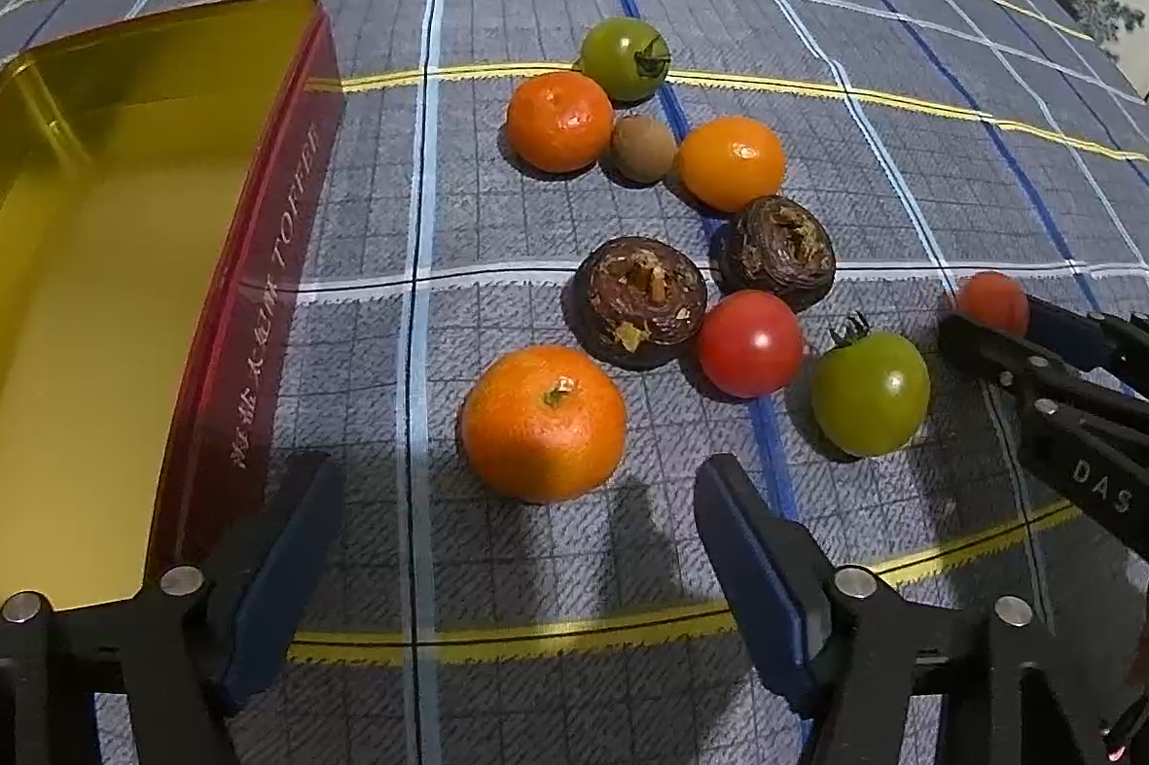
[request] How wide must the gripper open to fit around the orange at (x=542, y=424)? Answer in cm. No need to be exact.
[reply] 4
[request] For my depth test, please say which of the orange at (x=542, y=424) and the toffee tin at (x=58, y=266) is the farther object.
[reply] toffee tin
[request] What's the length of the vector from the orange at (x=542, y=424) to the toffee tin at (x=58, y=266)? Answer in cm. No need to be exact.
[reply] 20
